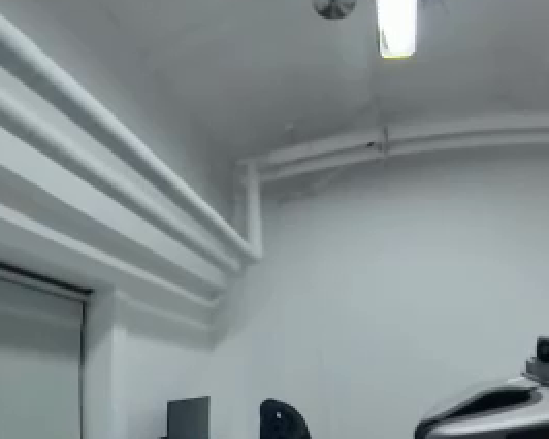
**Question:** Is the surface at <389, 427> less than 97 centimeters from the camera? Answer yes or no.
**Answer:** no

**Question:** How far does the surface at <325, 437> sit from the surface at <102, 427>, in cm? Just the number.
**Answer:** 137

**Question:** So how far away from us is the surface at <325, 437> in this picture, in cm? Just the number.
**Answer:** 165

